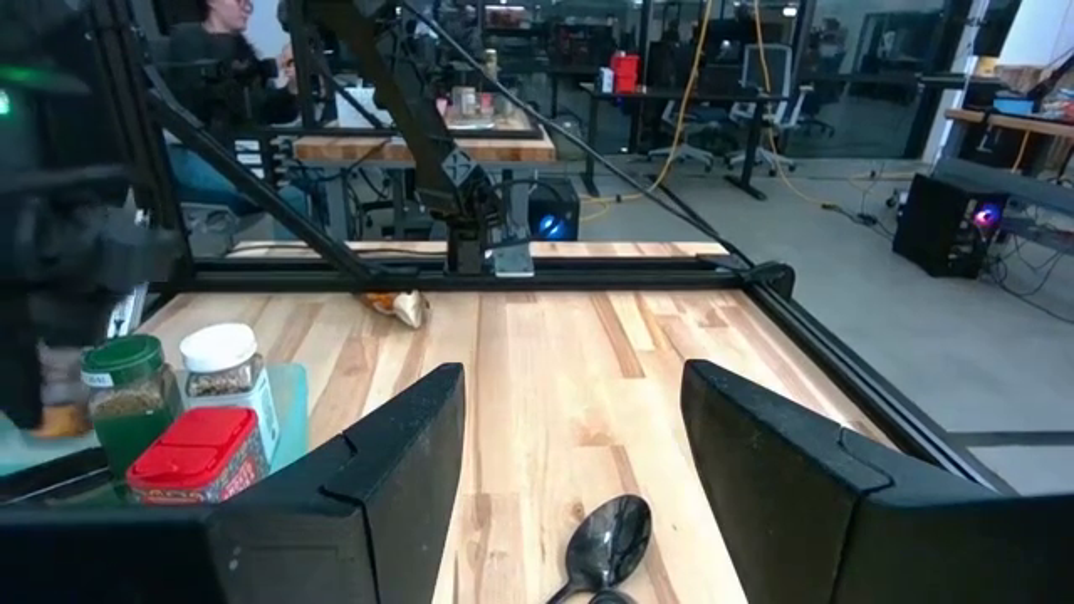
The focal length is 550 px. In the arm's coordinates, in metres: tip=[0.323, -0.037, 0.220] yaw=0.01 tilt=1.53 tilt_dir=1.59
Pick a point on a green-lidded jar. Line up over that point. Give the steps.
Green-lidded jar: pixel (136, 401)
Spot straight below the gripper: below the picture
Error right in the picture ≈ -0.270 m
Error up in the picture ≈ 0.203 m
Picture right, in the arm's axes = (cos(yaw), sin(yaw)) = (cos(0.01), sin(0.01)) = (1.000, 0.010)
Picture up, in the arm's axes = (-sin(yaw), cos(yaw)) = (-0.010, 1.000)
Move = error right × picture right + error up × picture up = -0.270 × (1.000, 0.010) + 0.203 × (-0.010, 1.000) = (-0.272, 0.200) m
New position = tip + move = (0.323, -0.037) + (-0.272, 0.200) = (0.051, 0.163) m
Length of the move = √((-0.272)² + 0.200²) = 0.338 m
Lined up already (within 0.02 m)? 0.338 ≥ 0.02, so no
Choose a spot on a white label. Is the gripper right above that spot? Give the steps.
White label: pixel (98, 380)
Spot straight below the gripper: below the picture
Error right in the picture ≈ -0.284 m
Error up in the picture ≈ 0.197 m
Picture right, in the arm's axes = (cos(yaw), sin(yaw)) = (cos(0.01), sin(0.01)) = (1.000, 0.010)
Picture up, in the arm's axes = (-sin(yaw), cos(yaw)) = (-0.010, 1.000)
Move = error right × picture right + error up × picture up = -0.284 × (1.000, 0.010) + 0.197 × (-0.010, 1.000) = (-0.286, 0.194) m
New position = tip + move = (0.323, -0.037) + (-0.286, 0.194) = (0.037, 0.157) m
Length of the move = √((-0.286)² + 0.194²) = 0.346 m
Lined up (within 0.02 m)? 0.346 ≥ 0.02, so no
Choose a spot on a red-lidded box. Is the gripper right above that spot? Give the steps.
Red-lidded box: pixel (203, 462)
Spot straight below the gripper: below the picture
Error right in the picture ≈ -0.197 m
Error up in the picture ≈ 0.150 m
Picture right, in the arm's axes = (cos(yaw), sin(yaw)) = (cos(0.01), sin(0.01)) = (1.000, 0.010)
Picture up, in the arm's axes = (-sin(yaw), cos(yaw)) = (-0.010, 1.000)
Move = error right × picture right + error up × picture up = -0.197 × (1.000, 0.010) + 0.150 × (-0.010, 1.000) = (-0.199, 0.148) m
New position = tip + move = (0.323, -0.037) + (-0.199, 0.148) = (0.124, 0.111) m
Length of the move = √((-0.199)² + 0.148²) = 0.248 m
Lined up (within 0.02 m)? 0.248 ≥ 0.02, so no
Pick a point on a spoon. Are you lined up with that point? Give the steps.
Spoon: pixel (609, 539)
Spot straight below the gripper: below the picture
Error right in the picture ≈ 0.036 m
Error up in the picture ≈ 0.166 m
Picture right, in the arm's axes = (cos(yaw), sin(yaw)) = (cos(0.01), sin(0.01)) = (1.000, 0.010)
Picture up, in the arm's axes = (-sin(yaw), cos(yaw)) = (-0.010, 1.000)
Move = error right × picture right + error up × picture up = 0.036 × (1.000, 0.010) + 0.166 × (-0.010, 1.000) = (0.034, 0.166) m
New position = tip + move = (0.323, -0.037) + (0.034, 0.166) = (0.357, 0.129) m
Length of the move = √(0.034² + 0.166²) = 0.169 m
Lined up (within 0.02 m)? 0.169 ≥ 0.02, so no
